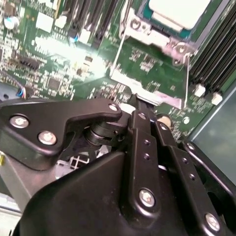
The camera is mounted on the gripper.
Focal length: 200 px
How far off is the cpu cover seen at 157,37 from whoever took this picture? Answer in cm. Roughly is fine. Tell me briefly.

The depth is 17 centimetres.

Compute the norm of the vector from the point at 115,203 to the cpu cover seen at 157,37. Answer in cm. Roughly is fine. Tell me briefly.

I get 15 centimetres.

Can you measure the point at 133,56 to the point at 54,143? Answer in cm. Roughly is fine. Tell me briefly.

About 14 centimetres apart.

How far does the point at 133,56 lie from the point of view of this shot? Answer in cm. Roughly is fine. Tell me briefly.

18 centimetres, roughly.

